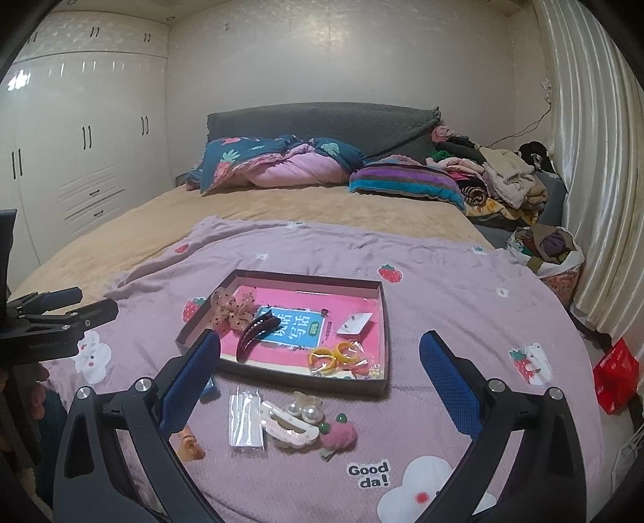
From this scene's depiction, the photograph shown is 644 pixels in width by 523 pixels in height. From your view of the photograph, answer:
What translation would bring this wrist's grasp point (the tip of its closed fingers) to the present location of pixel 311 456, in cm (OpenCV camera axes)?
(-1.0, 17.7, 8.6)

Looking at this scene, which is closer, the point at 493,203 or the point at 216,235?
the point at 216,235

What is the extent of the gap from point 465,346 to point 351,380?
21.0 centimetres

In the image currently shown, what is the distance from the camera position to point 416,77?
1.61m

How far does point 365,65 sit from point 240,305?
2.31 m

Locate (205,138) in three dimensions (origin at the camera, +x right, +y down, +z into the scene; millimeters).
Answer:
(-1250, -1374, 2226)

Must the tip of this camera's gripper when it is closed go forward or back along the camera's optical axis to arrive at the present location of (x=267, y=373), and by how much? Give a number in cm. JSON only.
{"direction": "forward", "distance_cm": 15.7}

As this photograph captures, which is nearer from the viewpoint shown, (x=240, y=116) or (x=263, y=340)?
(x=263, y=340)

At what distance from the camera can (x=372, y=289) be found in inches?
18.34

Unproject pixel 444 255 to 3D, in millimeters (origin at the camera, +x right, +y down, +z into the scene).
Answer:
(343, -26, 619)

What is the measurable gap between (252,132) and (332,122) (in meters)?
0.74

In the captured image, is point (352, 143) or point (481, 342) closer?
point (481, 342)

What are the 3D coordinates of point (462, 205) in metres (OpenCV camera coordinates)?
(0.760, -0.315, 1.137)

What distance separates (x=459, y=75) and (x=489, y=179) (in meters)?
1.15

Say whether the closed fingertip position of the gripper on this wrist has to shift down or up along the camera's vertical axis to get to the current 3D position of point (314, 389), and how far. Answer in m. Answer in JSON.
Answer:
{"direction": "down", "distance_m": 0.123}

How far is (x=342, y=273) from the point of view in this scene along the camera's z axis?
54.2 centimetres

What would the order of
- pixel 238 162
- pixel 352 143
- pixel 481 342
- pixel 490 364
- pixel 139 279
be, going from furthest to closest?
pixel 352 143
pixel 238 162
pixel 139 279
pixel 481 342
pixel 490 364

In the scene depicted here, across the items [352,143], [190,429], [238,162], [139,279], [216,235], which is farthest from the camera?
[352,143]

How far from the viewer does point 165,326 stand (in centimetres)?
38.2

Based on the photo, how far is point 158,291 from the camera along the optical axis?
467 millimetres

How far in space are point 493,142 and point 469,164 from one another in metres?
0.80

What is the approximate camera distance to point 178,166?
2433mm

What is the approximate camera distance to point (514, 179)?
1226 millimetres

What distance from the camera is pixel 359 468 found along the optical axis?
198 millimetres

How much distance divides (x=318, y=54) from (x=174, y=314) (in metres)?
2.43

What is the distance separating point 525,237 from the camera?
1.16 metres

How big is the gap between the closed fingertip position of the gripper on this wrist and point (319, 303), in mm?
333
